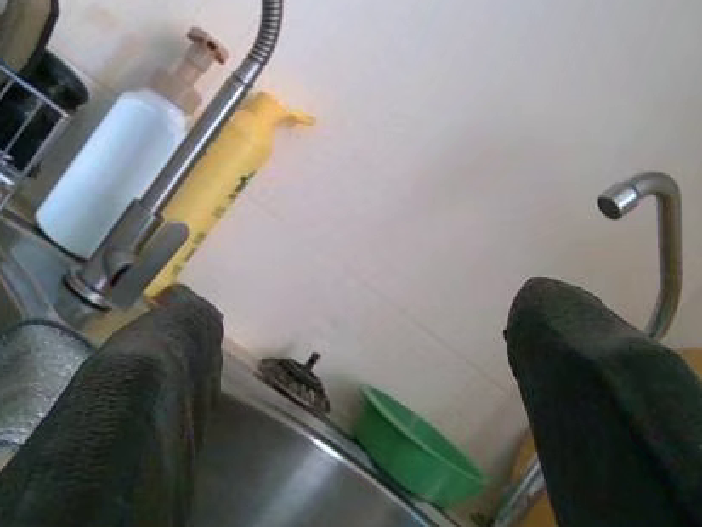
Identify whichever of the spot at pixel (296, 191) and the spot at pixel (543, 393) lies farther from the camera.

The spot at pixel (296, 191)

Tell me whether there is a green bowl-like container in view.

Yes, there is.

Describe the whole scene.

A metal sink sits against a pale wall, with a tall faucet and two pump bottles, one white and one yellow, at the left. A dark sink strainer and a green bowl-like container rest along the back edge, and a thin curved metal spout stands at the right. Two dark gripper fingers extend into view from the bottom.

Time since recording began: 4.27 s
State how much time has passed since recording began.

4.27 s have passed since recording began.

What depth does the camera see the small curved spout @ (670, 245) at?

57.9cm

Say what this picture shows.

It shows a kitchen sink area seen at a tilt, with two dark gripper fingers reaching in from the bottom.

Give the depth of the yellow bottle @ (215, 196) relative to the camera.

52.7cm

